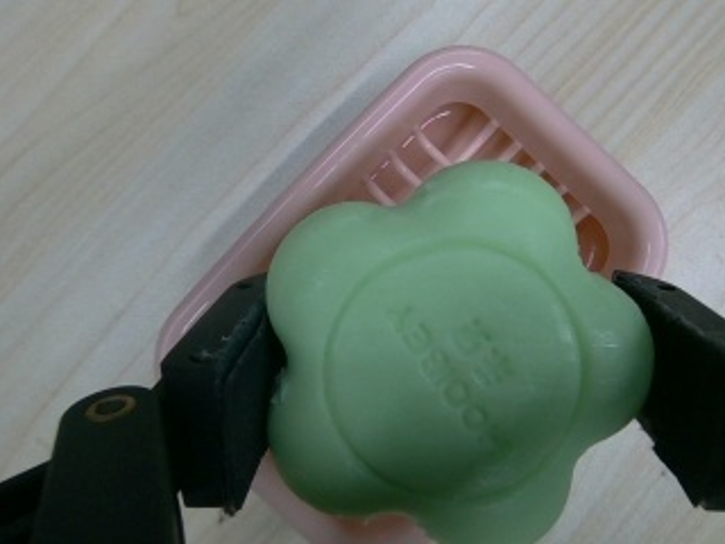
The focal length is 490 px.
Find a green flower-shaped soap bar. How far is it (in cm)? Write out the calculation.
Pixel: (470, 347)
Edge pixels: (289, 356), (652, 350)
Size in pixels = sqrt((652 - 289)**2 + (356 - 350)**2) = 363 px
Physical size ~ 5.7 cm
Depth = focal length * physical size / size in pixels = 490 * 5.7 / 363 = 7.7 cm
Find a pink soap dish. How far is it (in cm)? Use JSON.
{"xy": [463, 109], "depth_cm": 13.9}
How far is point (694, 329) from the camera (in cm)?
7.5
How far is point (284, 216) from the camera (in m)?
0.123
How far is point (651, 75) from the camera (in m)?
0.160
